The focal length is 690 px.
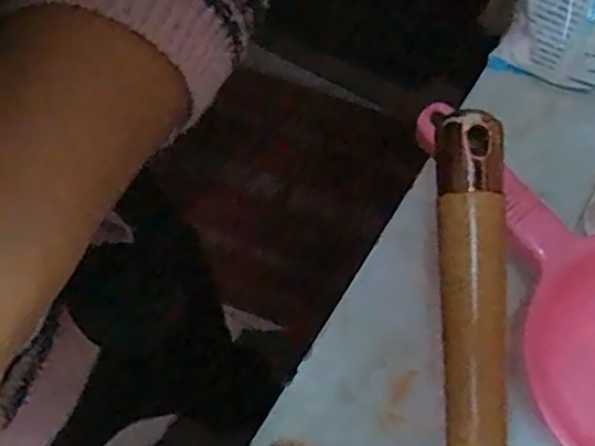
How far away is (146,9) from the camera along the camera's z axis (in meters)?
0.218

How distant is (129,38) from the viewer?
0.706 ft

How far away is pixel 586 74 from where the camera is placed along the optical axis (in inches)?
21.22

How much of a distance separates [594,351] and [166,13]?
361 millimetres

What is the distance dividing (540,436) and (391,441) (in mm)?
98

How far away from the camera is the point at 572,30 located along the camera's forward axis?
52.8cm

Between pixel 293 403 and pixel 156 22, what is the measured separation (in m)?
0.309

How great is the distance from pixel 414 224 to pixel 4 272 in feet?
1.269

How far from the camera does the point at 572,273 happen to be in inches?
16.94

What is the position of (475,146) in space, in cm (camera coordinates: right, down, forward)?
(8.5, -3.6, 32.0)

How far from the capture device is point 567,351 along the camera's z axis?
448 millimetres

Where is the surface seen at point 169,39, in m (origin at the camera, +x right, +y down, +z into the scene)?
(-0.040, -0.058, 0.222)

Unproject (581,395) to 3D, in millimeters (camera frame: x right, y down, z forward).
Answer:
(193, 117, 452)

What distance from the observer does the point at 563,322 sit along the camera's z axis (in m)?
0.445

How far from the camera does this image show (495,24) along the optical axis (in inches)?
24.20

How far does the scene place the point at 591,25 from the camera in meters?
0.525
